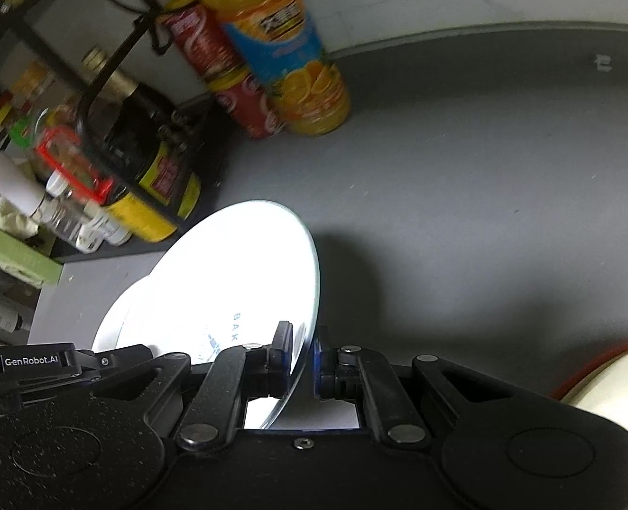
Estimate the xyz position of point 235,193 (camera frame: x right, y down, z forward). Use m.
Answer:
(-0.086, -0.068, 0.383)

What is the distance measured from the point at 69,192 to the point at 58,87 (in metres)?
0.144

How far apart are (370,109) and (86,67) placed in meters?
0.312

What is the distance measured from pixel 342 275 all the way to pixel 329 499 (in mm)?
254

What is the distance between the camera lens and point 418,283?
0.268 metres

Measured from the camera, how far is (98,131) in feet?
0.822

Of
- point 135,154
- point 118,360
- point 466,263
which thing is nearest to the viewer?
point 118,360

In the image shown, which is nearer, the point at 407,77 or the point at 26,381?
the point at 26,381

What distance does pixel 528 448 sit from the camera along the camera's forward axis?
0.156 feet

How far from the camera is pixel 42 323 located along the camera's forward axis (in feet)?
1.512

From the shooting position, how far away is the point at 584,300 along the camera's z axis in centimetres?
20.9

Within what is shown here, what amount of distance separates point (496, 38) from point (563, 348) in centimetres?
31.5

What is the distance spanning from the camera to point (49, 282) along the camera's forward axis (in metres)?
0.457

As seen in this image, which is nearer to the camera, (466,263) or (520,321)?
(520,321)

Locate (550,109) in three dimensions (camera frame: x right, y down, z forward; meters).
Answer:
(0.238, -0.143, 0.275)

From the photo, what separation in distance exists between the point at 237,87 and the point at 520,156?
28.9 centimetres

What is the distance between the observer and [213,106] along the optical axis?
0.384m

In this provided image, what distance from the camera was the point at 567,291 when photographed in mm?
218

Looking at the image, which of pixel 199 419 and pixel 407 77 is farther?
pixel 407 77

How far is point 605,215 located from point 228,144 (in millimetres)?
419

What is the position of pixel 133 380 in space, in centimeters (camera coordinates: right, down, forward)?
(-4.4, 3.1, 7.5)

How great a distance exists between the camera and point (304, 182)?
352 millimetres

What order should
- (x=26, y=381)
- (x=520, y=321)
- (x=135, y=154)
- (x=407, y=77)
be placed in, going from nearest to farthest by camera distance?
1. (x=26, y=381)
2. (x=520, y=321)
3. (x=135, y=154)
4. (x=407, y=77)
